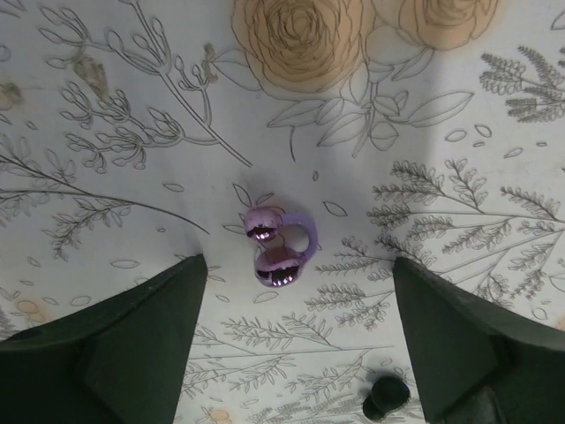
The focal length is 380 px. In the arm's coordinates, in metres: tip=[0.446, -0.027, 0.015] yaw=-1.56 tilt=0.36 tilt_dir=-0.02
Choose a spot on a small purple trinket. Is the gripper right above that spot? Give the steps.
Small purple trinket: at (278, 250)
Where the gripper would land: (298, 263)
Error right in the picture: about -0.007 m
Error up in the picture: about 0.010 m
Picture right, in the arm's axes = (cos(yaw), sin(yaw)) = (cos(-1.56), sin(-1.56)) = (0.011, -1.000)
Picture up, in the arm's axes = (-sin(yaw), cos(yaw)) = (1.000, 0.011)
Move = error right * picture right + error up * picture up = -0.007 * (0.011, -1.000) + 0.010 * (1.000, 0.011) = (0.010, 0.007) m
Target = tip + move = (0.446, -0.027) + (0.010, 0.007) = (0.456, -0.020) m
Distance to move = sqrt(0.010^2 + 0.007^2) = 0.012 m
Lined up (within 0.02 m)? 0.012 < 0.02, so yes
